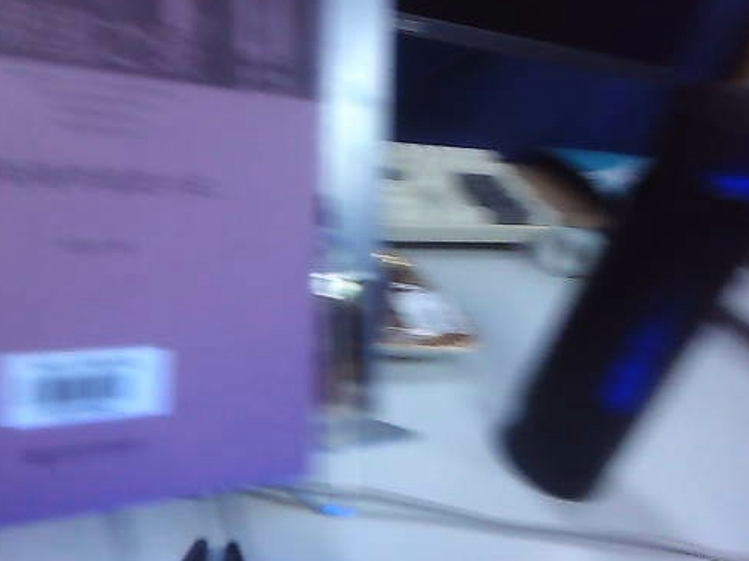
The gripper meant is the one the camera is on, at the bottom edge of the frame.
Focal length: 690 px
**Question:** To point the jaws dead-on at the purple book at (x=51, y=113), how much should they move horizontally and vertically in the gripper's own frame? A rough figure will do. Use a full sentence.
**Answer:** Move the gripper 0.05 metres to the left and 0.03 metres up.

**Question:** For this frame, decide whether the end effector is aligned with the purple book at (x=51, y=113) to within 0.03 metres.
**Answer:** no

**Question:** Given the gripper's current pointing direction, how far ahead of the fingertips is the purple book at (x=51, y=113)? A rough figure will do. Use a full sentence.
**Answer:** The gripper's remaining advance to be level with the purple book at (x=51, y=113) is 0.11 metres.

